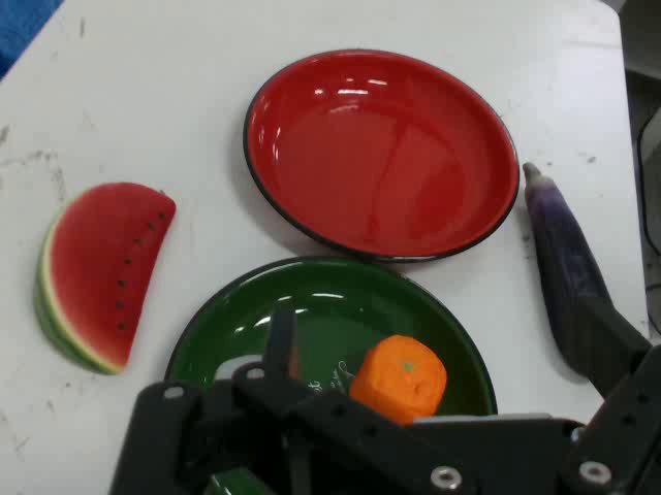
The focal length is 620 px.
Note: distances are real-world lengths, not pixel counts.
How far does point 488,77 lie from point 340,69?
0.169 meters

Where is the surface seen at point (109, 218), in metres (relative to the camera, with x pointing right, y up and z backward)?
(-0.157, 0.020, -0.447)

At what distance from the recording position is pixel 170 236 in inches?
18.96

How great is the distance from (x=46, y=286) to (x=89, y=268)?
0.029m

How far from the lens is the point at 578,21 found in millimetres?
738

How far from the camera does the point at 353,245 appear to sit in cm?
47.1

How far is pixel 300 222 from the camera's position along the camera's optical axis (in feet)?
1.556

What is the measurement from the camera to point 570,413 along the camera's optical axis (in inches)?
17.96

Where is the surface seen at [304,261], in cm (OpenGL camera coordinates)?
(-2.0, -1.1, -46.1)

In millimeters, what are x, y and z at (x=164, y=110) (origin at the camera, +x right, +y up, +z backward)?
(-146, 120, -552)

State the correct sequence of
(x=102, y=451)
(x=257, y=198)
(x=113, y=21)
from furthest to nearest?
1. (x=113, y=21)
2. (x=257, y=198)
3. (x=102, y=451)

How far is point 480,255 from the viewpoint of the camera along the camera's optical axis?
522 mm

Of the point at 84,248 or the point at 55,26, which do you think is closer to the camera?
the point at 84,248

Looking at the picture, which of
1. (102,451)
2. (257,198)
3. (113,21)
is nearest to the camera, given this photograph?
(102,451)

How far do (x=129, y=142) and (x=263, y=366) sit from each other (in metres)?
0.431

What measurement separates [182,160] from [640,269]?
1.321 feet

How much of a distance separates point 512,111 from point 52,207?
1.429 ft

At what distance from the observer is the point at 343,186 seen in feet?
1.748

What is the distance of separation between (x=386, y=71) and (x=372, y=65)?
0.050 ft

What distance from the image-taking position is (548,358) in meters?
0.479

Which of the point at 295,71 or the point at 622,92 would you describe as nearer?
the point at 295,71

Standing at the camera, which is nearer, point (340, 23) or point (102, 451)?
point (102, 451)

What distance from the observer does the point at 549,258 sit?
50.7 cm
